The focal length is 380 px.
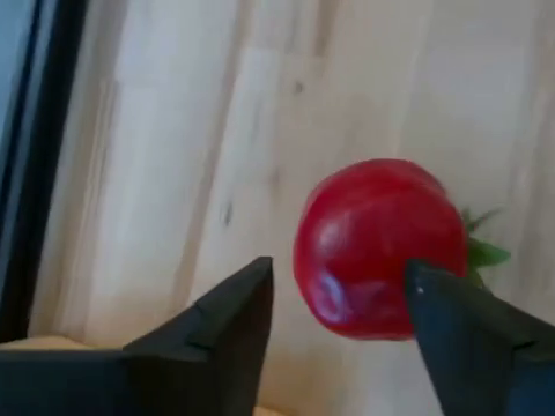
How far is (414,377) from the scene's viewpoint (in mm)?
169

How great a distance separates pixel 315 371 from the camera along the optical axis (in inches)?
7.18

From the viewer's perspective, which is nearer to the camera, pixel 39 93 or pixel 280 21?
pixel 280 21

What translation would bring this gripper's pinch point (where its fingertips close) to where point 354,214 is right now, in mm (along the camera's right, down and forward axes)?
(4, -18, 6)

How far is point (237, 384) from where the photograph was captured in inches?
2.75

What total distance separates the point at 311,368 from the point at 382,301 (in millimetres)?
89

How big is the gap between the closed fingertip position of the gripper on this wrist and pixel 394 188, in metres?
0.032

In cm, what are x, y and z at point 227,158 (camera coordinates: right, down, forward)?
(-2.5, -2.5, 19.5)

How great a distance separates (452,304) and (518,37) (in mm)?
145

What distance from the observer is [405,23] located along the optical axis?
170 millimetres

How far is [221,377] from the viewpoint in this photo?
6.1cm

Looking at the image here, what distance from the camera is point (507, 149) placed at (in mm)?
158

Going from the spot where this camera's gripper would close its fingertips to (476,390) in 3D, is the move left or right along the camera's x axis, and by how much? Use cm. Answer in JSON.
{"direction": "right", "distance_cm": 1.7}

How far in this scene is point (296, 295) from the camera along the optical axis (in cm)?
18.5

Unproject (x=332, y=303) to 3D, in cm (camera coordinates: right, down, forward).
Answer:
(1.7, 3.0, 11.6)

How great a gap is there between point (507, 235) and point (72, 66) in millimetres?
242

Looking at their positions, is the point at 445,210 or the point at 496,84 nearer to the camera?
the point at 445,210

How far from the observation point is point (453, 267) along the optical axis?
0.112m

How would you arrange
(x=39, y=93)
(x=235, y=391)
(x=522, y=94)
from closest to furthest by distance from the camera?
(x=235, y=391) → (x=522, y=94) → (x=39, y=93)

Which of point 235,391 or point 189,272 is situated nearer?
point 235,391

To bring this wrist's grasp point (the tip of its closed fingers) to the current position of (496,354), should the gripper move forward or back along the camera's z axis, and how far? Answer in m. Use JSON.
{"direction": "back", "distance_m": 0.048}

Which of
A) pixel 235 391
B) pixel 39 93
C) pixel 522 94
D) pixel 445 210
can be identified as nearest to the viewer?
pixel 235 391

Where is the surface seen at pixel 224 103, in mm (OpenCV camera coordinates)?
(-26, -54, 195)

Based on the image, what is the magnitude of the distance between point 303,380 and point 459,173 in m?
0.125

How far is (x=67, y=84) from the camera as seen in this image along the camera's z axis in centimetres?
21.9

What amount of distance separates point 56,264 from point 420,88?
8.59 inches
